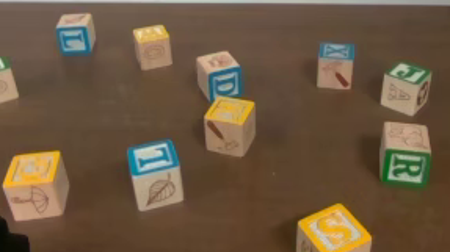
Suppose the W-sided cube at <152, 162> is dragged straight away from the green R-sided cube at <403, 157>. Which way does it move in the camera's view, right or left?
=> left
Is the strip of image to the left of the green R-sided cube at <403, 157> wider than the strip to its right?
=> yes
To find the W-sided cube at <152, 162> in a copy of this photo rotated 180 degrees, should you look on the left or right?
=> right
